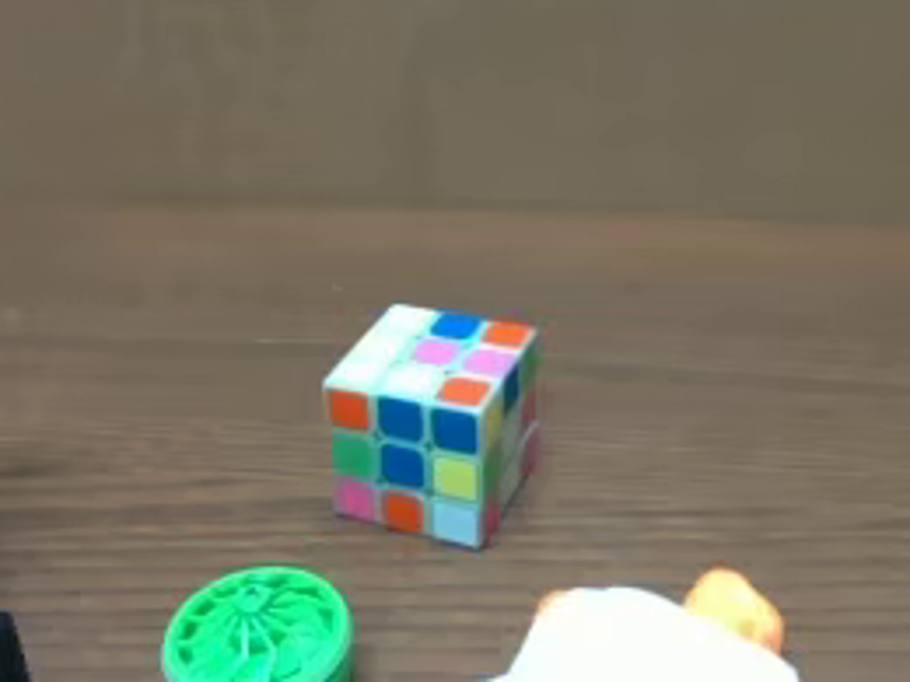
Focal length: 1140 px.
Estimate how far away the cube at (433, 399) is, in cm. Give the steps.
Real span ≈ 7.6 cm
Endpoints: (415, 532), (446, 314)
Span in pixels = √((446 − 415)² + (532 − 314)²) = 220 px
Depth = focal length × real span / span in pixels = 1140 × 7.6 / 220 = 39.4 cm
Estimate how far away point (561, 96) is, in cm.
60.8
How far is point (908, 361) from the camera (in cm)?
49.6
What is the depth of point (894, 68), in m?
0.589
